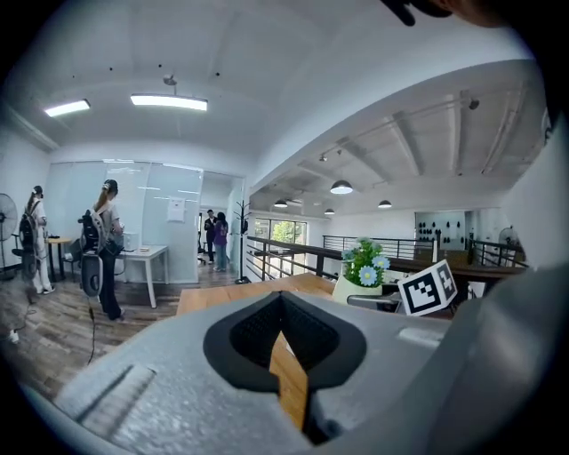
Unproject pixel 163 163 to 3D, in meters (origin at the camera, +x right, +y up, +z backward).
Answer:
(-2.457, 1.283, -2.076)

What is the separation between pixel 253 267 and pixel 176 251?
1770 millimetres

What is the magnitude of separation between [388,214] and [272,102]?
21.112 ft

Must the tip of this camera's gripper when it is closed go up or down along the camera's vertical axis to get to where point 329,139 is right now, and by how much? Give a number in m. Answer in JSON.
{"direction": "up", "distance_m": 0.994}

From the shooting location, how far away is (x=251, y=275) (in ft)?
9.881

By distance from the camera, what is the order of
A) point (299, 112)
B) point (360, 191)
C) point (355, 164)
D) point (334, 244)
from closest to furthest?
1. point (299, 112)
2. point (355, 164)
3. point (360, 191)
4. point (334, 244)

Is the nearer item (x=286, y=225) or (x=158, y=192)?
(x=158, y=192)

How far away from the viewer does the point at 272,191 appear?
6682mm

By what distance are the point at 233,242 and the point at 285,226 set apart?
4.132 m

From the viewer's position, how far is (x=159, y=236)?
2.096 meters

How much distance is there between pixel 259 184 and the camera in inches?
113.44

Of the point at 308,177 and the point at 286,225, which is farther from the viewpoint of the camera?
the point at 286,225

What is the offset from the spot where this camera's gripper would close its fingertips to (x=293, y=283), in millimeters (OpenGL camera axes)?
(76, -382, -830)

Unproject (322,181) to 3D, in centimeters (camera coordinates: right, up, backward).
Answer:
(178.1, 194.7, -571.5)

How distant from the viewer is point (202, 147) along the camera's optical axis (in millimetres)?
2496

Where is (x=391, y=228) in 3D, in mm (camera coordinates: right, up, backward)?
(5058, -173, -5223)

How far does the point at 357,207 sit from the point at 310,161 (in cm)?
389.4

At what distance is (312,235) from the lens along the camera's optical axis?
8.085 meters

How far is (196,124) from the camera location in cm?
238.2

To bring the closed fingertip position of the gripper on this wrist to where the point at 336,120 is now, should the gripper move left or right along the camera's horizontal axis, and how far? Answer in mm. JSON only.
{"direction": "right", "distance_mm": 520}

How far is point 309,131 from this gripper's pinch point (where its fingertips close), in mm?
1804

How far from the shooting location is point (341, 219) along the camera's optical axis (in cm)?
753.4

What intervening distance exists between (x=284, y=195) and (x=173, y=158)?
17.695ft

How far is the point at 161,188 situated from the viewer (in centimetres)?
210.5

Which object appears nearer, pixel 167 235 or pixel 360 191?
pixel 167 235

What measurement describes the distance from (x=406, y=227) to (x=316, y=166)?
481.5cm

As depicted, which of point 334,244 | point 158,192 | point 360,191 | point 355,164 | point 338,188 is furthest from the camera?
point 334,244
